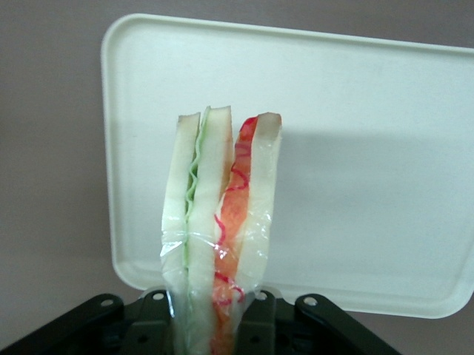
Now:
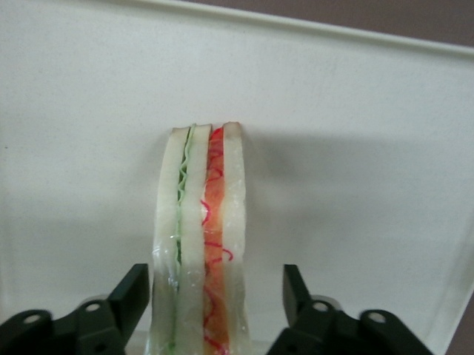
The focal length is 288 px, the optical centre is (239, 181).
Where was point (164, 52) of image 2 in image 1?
[253, 64]
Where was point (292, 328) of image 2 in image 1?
on the gripper
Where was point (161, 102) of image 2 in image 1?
[249, 100]
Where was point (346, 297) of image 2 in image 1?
[385, 252]
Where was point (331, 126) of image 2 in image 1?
[376, 116]
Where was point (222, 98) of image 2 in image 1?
[294, 96]
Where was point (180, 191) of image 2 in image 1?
moved
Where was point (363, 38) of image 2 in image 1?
[403, 48]
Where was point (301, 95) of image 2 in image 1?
[353, 93]
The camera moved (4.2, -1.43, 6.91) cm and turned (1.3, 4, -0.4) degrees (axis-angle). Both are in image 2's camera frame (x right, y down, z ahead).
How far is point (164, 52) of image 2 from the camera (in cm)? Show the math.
Same point in image 1: (253, 64)
Lens distortion: small
Corrected for the turn = (253, 64) rotated by (-1.3, -4, 0.4) degrees = (234, 72)
Disparity in x = 234 − 164 = 70 px
Pixels from centre = 234 − 239 = -5 px
Depth = (focal length × move right − pixels from centre × move ahead) ÷ disparity = (288 × 4.2 − (-5) × 6.91) ÷ 70 = (1209.6 − (-34.55)) ÷ 70 = 1244.15 ÷ 70 = 17.8 cm
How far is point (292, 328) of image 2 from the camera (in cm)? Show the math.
Same point in image 1: it moves with the camera, so can't triangulate
Estimated depth ≈ 9.2 cm
